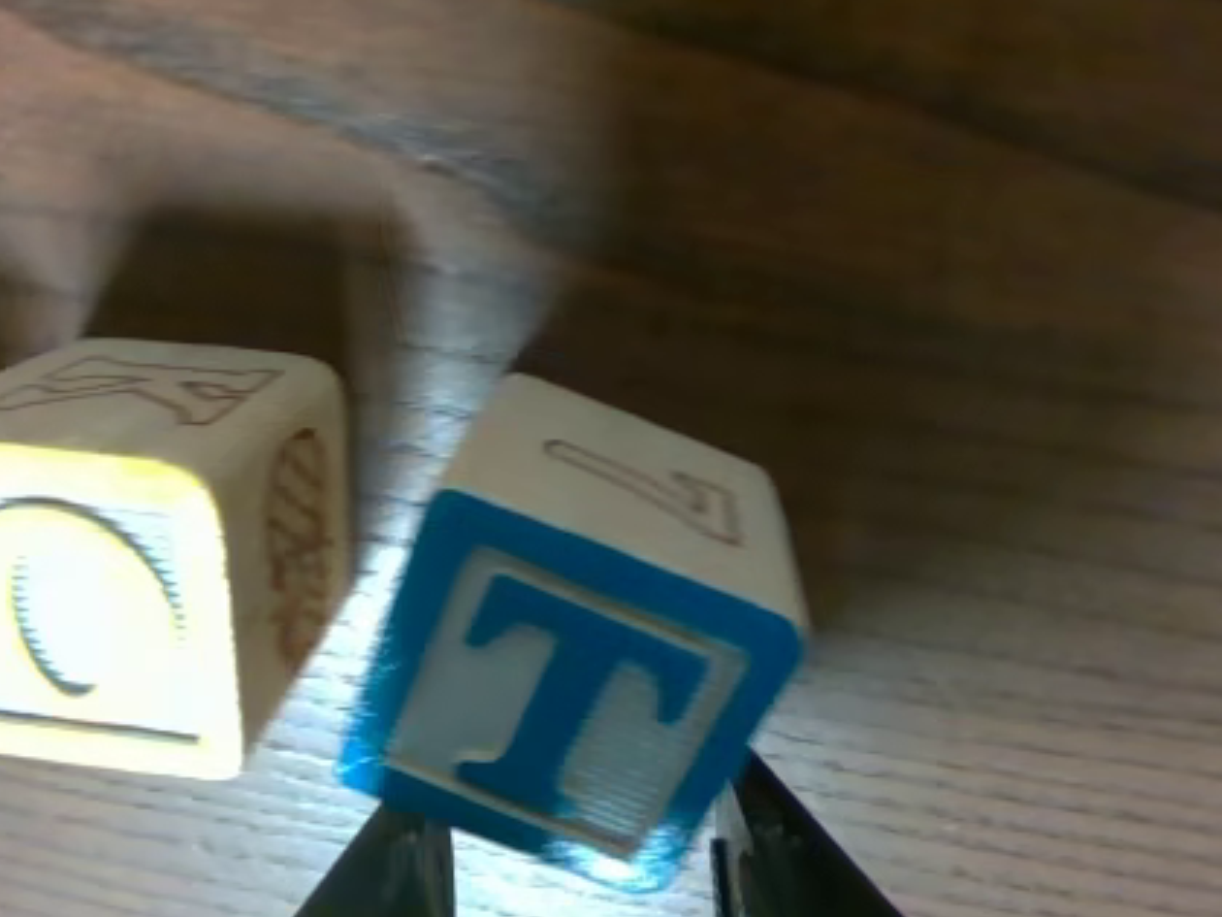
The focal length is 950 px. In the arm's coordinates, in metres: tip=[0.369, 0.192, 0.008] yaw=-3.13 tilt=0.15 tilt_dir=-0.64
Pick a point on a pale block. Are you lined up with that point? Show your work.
Pale block: pixel (109, 496)
Spot straight below the gripper: (572, 739)
Gap right in the picture ≈ -0.032 m
Gap up in the picture ≈ 0.040 m
Picture right, in the arm's axes = (cos(yaw), sin(yaw)) = (cos(-3.13), sin(-3.13)) = (-1.000, -0.012)
Picture up, in the arm's axes = (-sin(yaw), cos(yaw)) = (0.012, -1.000)
Move = gap right · picture right + gap up · picture up = -0.032 · (-1.000, -0.012) + 0.040 · (0.012, -1.000) = (0.032, -0.040) m
Goal = tip + move = (0.369, 0.192) + (0.032, -0.040) = (0.401, 0.152) m
Distance to move = √(0.032² + (-0.040)²) = 0.051 m
Lined up (within 0.02 m)? 0.051 ≥ 0.02, so no
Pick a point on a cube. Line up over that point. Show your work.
Cube: pixel (594, 630)
Spot straight below the gripper: (572, 739)
Gap right in the picture ≈ 0.005 m
Gap up in the picture ≈ 0.032 m
Picture right, in the arm's axes = (cos(yaw), sin(yaw)) = (cos(-3.13), sin(-3.13)) = (-1.000, -0.012)
Picture up, in the arm's axes = (-sin(yaw), cos(yaw)) = (0.012, -1.000)
Move = gap right · picture right + gap up · picture up = 0.005 · (-1.000, -0.012) + 0.032 · (0.012, -1.000) = (-0.005, -0.032) m
Goal = tip + move = (0.369, 0.192) + (-0.005, -0.032) = (0.364, 0.160) m
Distance to move = √((-0.005)² + (-0.032)²) = 0.032 m
Lined up already (within 0.02 m)? 0.032 ≥ 0.02, so no
